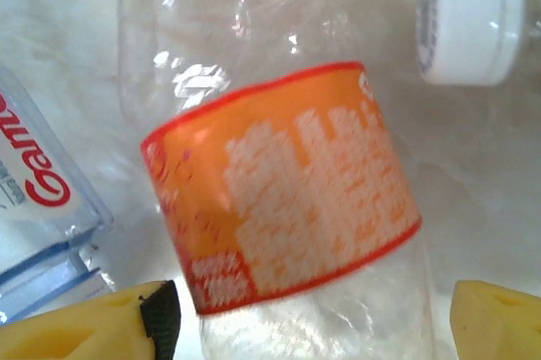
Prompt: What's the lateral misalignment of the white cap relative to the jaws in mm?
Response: right by 33 mm

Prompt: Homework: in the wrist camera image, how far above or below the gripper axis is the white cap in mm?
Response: up by 63 mm

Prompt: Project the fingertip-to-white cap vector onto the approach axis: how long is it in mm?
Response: 18 mm

